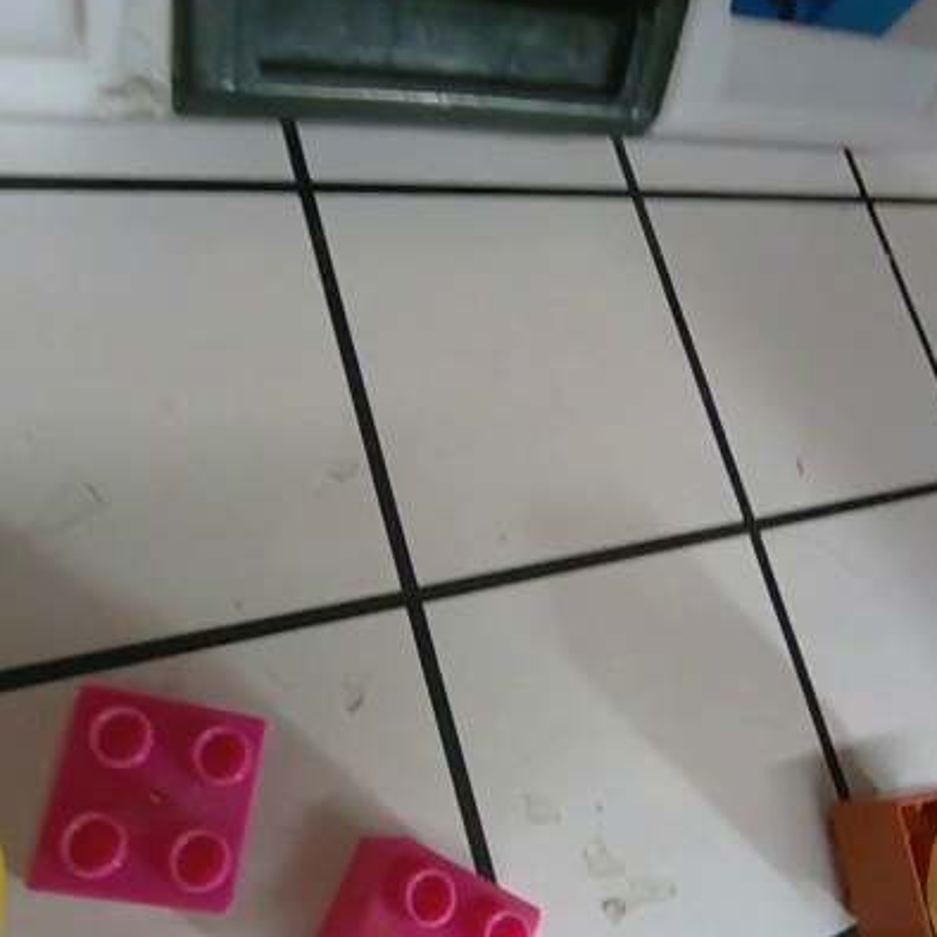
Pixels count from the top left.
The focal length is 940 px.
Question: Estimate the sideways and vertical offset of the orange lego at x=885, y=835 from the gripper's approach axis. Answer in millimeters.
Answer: Right by 97 mm, down by 88 mm

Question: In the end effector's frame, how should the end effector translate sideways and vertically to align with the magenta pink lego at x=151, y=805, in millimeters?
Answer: Left by 49 mm, down by 36 mm

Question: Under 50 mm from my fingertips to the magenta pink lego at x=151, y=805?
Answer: No

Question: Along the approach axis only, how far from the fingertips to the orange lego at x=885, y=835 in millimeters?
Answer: 88 mm

